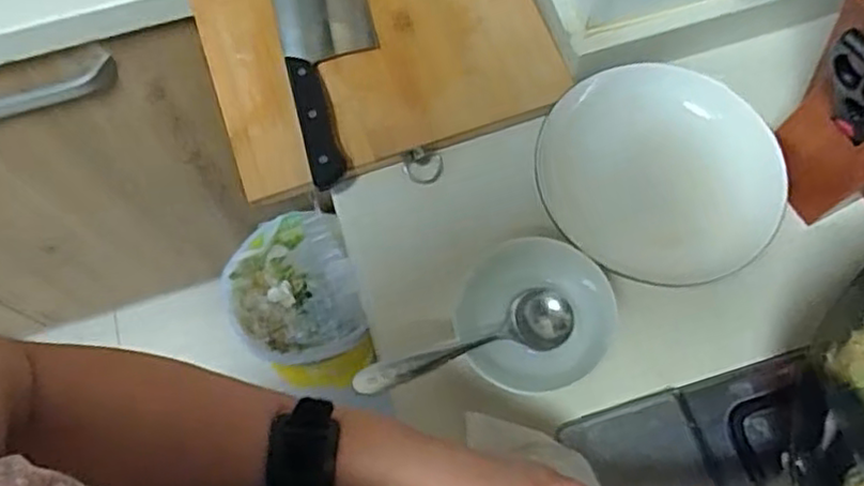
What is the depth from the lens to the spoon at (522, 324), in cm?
51.5
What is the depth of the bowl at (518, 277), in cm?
53.5
